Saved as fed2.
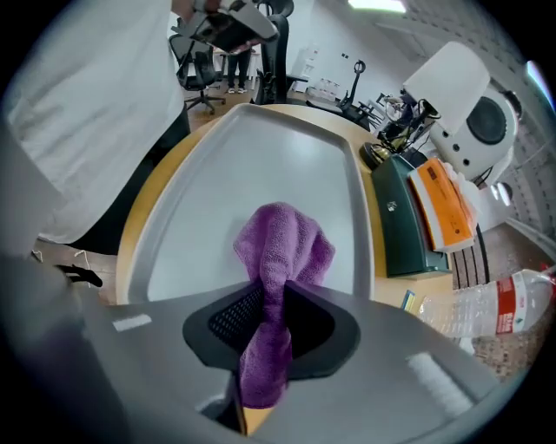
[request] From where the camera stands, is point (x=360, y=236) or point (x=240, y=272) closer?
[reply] Depth-wise, of point (x=360, y=236) and point (x=240, y=272), the nearer is point (x=240, y=272).
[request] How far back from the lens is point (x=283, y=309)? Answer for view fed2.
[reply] Relative to the camera, point (x=283, y=309) sits at a depth of 9.9 centimetres.
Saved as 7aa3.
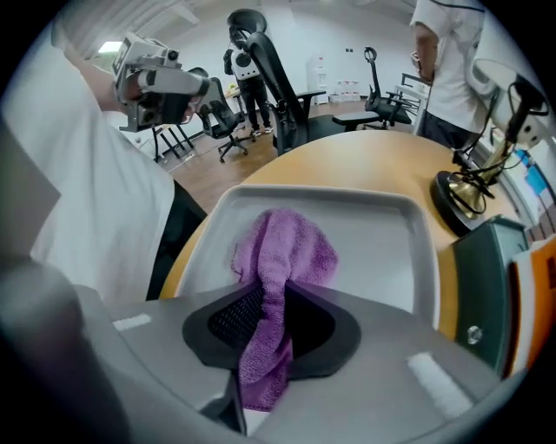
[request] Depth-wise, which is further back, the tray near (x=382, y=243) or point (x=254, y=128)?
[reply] As for the tray near (x=382, y=243) and point (x=254, y=128), the farther away is point (x=254, y=128).
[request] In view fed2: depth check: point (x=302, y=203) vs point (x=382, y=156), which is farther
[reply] Of point (x=302, y=203) and point (x=382, y=156), the one farther from the camera is point (x=382, y=156).
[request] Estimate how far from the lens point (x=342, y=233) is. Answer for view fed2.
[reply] The estimated depth of point (x=342, y=233) from the camera is 16.6 centimetres.
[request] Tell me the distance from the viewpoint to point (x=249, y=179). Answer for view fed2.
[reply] Point (x=249, y=179) is at a depth of 17.0 centimetres.
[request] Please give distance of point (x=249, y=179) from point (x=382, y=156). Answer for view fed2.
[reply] The distance of point (x=249, y=179) from point (x=382, y=156) is about 34.1 centimetres.
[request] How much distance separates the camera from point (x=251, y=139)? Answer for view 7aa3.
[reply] Relative to the camera, point (x=251, y=139) sits at a depth of 187.1 centimetres.
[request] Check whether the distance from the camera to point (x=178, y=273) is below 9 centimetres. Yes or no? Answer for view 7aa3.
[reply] No.
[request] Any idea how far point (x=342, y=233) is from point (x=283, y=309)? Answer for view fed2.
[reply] The vector from point (x=342, y=233) to point (x=283, y=309) has a length of 12.2 centimetres.
